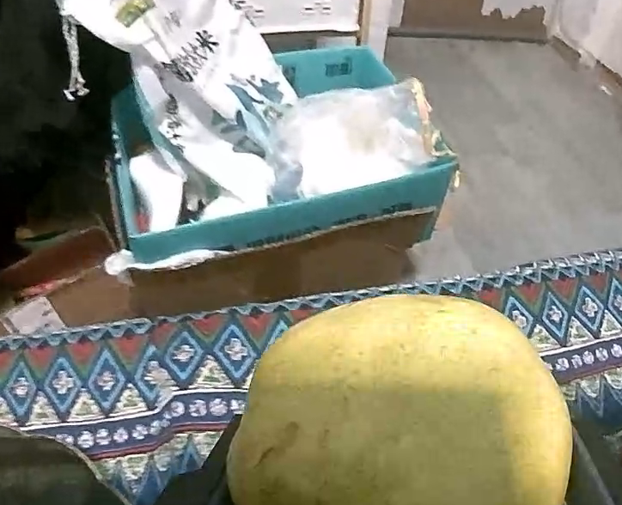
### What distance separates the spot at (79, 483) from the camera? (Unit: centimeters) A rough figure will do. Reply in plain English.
The distance between the lens and the spot at (79, 483) is 27cm.

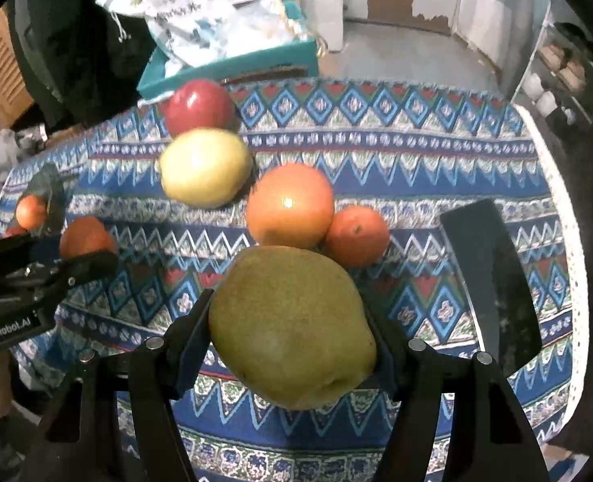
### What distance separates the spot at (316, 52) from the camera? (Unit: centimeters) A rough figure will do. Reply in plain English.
The distance between the lens and the spot at (316, 52) is 35cm.

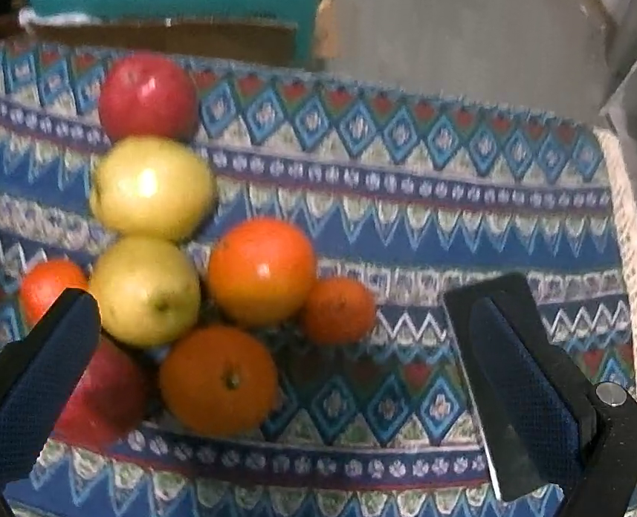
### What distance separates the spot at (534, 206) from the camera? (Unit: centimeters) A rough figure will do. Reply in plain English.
The distance between the lens and the spot at (534, 206) is 36cm.

